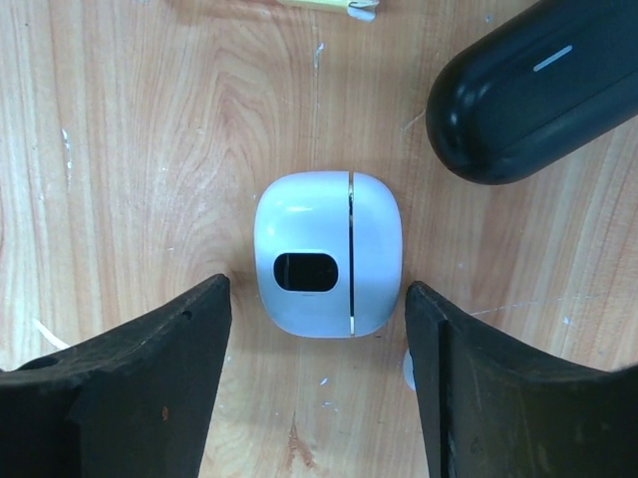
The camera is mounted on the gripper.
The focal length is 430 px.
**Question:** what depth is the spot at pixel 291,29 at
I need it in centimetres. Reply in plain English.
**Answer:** The spot at pixel 291,29 sits 12.6 centimetres from the camera.

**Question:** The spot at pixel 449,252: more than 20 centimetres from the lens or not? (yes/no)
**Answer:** No

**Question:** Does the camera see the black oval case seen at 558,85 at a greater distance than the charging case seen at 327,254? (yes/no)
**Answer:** No

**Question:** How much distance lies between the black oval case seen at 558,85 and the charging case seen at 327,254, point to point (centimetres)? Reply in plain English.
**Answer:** The black oval case seen at 558,85 and the charging case seen at 327,254 sit about 7.8 centimetres from each other.

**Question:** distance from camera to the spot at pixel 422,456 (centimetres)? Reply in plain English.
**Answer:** Seen from the camera, the spot at pixel 422,456 lies at a depth of 17.5 centimetres.

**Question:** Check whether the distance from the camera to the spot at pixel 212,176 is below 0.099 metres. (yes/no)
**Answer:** No

